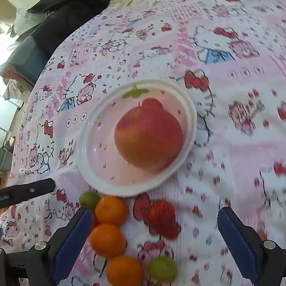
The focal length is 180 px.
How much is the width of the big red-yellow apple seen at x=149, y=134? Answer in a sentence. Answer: It measures about 81 mm.
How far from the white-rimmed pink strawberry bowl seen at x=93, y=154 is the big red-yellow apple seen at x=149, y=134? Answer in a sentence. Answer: It comes to 137 mm.
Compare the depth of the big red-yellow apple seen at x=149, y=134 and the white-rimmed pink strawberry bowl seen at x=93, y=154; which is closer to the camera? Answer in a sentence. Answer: The big red-yellow apple is nearer the lens.
